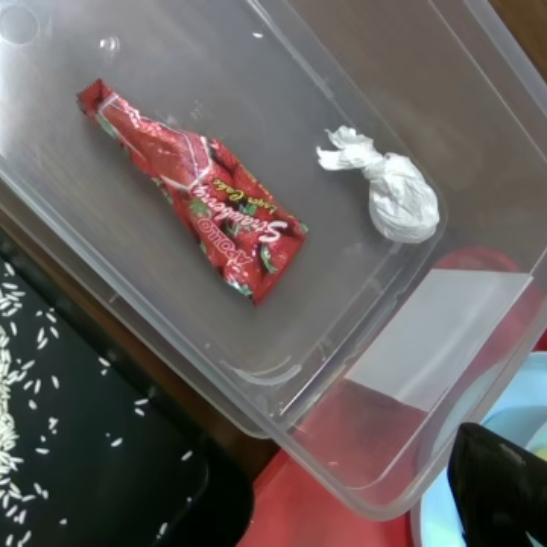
[request] Gripper needs to face the black tray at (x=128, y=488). What's the shift across and up/down? Answer in meters.
[reply] Left: 0.043 m / down: 0.134 m.
[request] What's the lateral misalignment of the small red shiny snack wrapper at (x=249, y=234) relative to the jaws? Answer in meters.
[reply] Right: 0.019 m.
[request] how far ahead along the gripper direction is the black tray
Answer in meters.
[reply] 0.105 m.
[request] What is the depth gap between the gripper fingertips and the white tissue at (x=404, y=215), along the approach direction only? Answer in meters.
[reply] 0.185 m.
